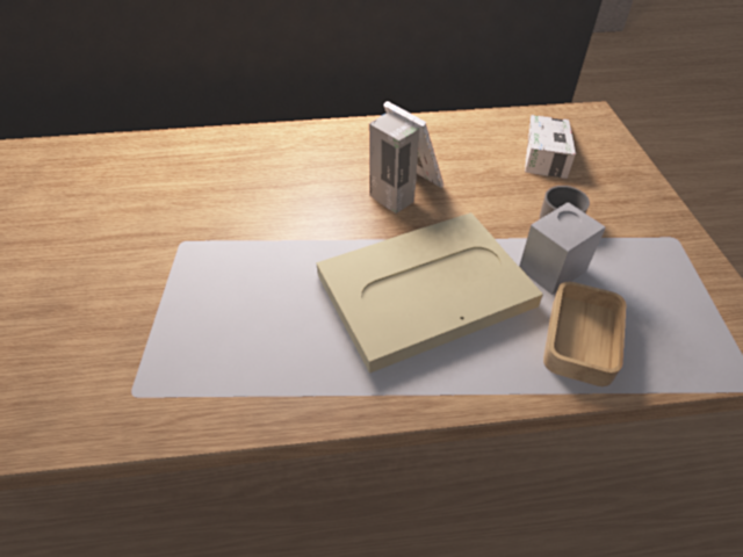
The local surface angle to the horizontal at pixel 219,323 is 0 degrees.
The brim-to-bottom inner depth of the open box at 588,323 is 2 centimeters.
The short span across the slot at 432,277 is 5 centimeters.
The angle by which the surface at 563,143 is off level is 15 degrees.
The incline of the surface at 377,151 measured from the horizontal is 90 degrees.
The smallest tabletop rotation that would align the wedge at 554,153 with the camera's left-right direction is 75 degrees.
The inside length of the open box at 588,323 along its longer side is 10 centimeters.
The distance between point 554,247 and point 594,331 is 10 centimeters.
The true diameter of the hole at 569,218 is 3 centimeters.
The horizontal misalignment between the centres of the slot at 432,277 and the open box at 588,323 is 17 centimeters.
